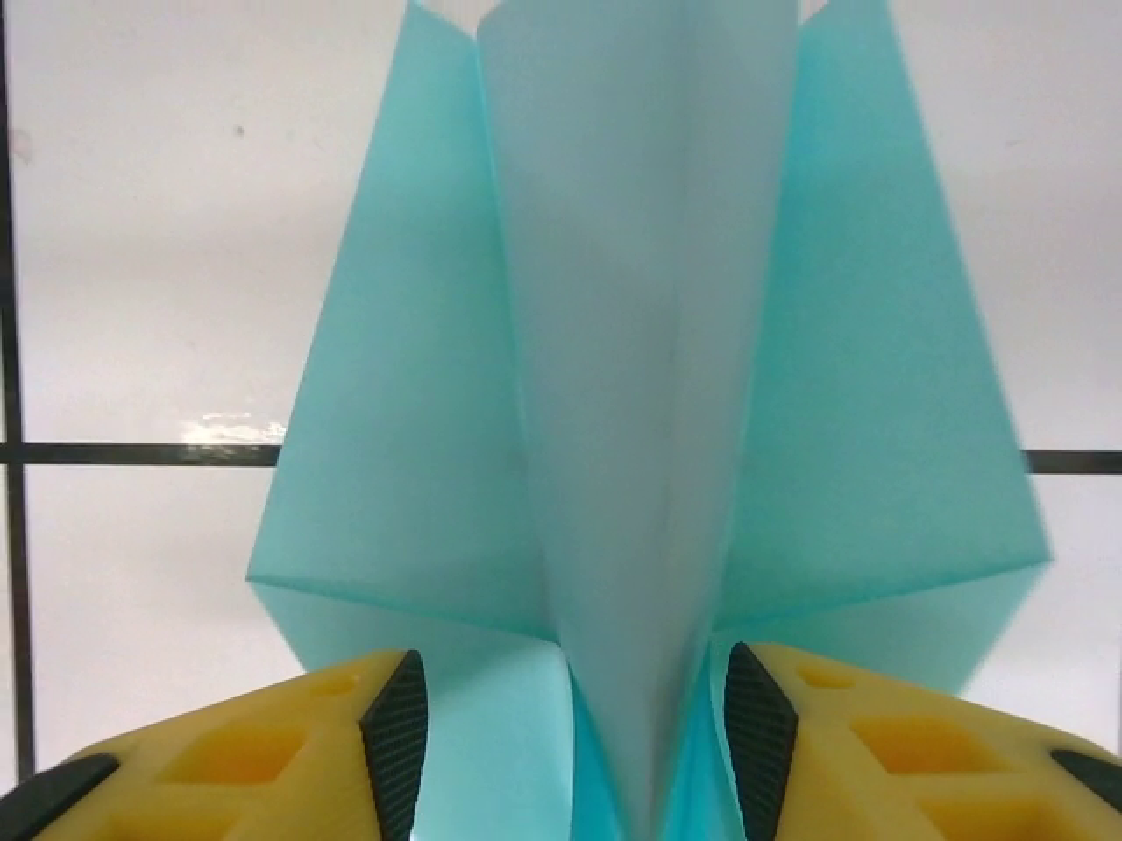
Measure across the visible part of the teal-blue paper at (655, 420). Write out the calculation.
Actual size: about 12.4 cm
Opposite edges: (291, 420), (1007, 420)
Apparent size = 1007 - 291 = 716 px
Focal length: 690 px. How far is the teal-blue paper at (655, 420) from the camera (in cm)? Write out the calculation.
Depth = focal length * actual size / apparent size = 690 * 12.4 / 716 = 11.9 cm
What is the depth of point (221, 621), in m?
0.127
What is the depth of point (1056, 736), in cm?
6.4
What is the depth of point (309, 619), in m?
0.126
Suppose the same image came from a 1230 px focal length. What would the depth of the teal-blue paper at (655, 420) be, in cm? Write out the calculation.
Depth = focal length * actual size / apparent size = 1230 * 12.4 / 716 = 21.3 cm
